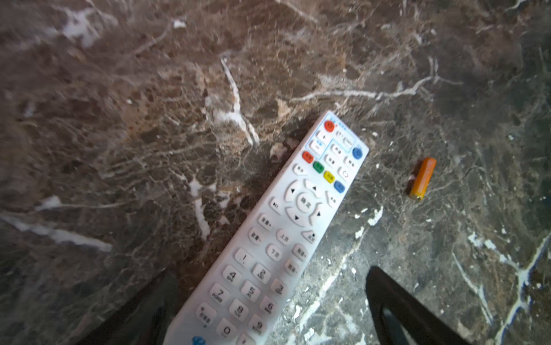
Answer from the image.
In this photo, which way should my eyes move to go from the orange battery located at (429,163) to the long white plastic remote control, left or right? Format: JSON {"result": "left"}
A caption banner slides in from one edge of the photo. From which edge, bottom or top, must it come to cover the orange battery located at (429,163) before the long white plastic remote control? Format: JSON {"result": "top"}
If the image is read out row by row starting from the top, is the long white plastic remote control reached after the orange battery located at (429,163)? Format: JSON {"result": "yes"}
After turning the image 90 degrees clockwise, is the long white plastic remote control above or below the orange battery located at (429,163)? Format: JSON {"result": "above"}
